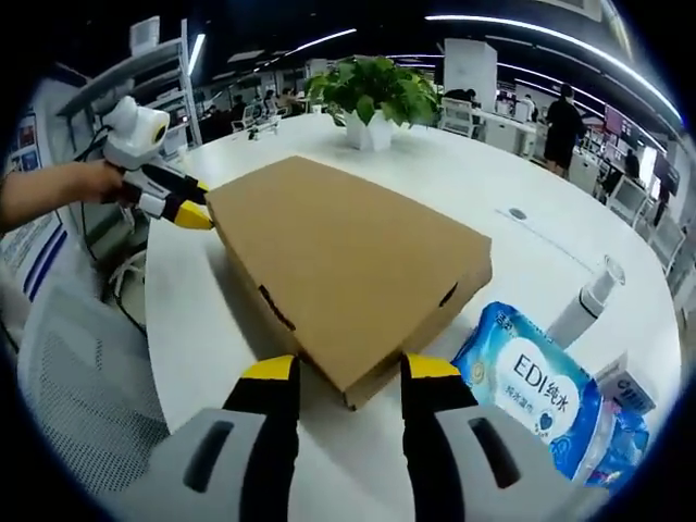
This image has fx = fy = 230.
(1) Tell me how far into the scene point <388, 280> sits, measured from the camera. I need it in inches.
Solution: around 5.0 in
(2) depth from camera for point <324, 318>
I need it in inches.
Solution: around 4.4 in
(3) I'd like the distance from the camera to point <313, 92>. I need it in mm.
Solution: around 519 mm
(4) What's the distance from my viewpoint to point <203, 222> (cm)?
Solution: around 22.4 cm
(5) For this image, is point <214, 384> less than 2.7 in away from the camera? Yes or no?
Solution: no
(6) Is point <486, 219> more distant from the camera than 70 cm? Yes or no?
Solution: no
